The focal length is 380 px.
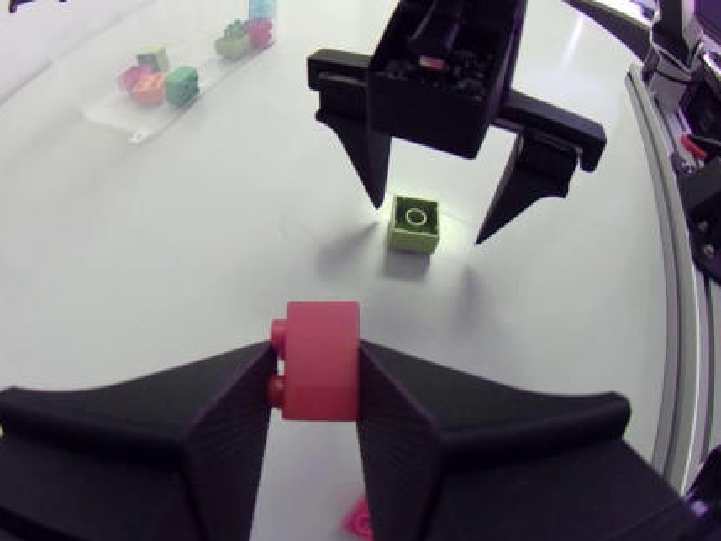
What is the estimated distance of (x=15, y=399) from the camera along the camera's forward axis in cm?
3.4

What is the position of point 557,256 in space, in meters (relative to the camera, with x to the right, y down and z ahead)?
(0.151, -0.009, 0.265)

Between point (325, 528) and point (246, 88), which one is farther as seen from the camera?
point (246, 88)

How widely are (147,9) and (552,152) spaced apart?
30.6cm

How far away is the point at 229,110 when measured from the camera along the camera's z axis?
331 mm

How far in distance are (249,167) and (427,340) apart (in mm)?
192

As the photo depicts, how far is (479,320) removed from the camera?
0.767 feet

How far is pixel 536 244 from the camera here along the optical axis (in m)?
0.269

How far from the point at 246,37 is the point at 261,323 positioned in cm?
33.3

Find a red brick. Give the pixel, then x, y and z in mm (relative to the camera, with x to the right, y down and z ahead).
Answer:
(323, 353), at (-9, 22, 99)

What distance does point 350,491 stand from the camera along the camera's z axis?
17.6cm

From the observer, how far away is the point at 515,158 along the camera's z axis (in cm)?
17.8

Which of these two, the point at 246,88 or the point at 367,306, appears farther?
the point at 246,88

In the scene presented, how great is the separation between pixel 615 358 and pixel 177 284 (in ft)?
1.012

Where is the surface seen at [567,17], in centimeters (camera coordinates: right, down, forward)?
(48.9, -54.6, 62.3)

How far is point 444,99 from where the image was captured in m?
0.115

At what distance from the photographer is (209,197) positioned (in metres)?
0.270

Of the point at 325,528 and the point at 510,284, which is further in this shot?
the point at 510,284
